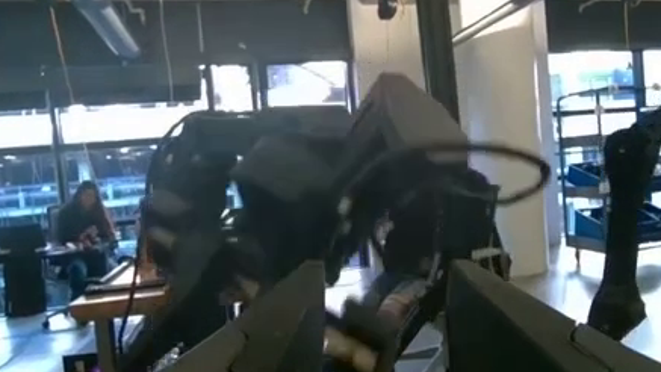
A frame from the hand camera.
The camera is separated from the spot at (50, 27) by 4.28 m.
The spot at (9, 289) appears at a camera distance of 3.96 m.
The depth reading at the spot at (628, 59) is 4.96 m.
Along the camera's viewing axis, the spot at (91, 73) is 4.34 m out.
